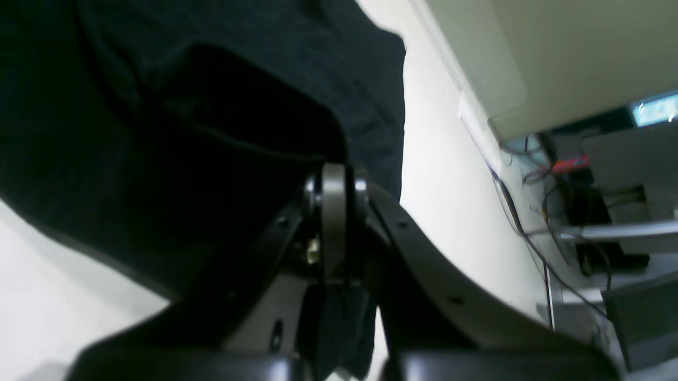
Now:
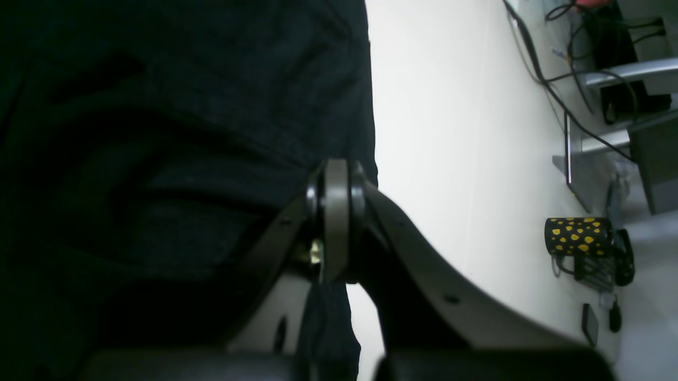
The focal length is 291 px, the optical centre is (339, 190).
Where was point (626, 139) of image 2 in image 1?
[601, 299]
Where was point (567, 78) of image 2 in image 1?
[544, 233]
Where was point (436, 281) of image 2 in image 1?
on the gripper
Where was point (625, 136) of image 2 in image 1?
[600, 296]
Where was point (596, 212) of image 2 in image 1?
hidden
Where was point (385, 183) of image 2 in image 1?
hidden
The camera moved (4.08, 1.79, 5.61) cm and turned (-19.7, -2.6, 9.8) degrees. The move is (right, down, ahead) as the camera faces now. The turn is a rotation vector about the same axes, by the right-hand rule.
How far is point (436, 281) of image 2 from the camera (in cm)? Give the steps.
Same point in image 1: it moves with the camera, so can't triangulate
Estimated depth ~ 6.1 cm
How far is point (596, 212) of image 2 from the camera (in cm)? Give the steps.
Same point in image 1: hidden, so can't triangulate
Estimated depth ~ 80.7 cm
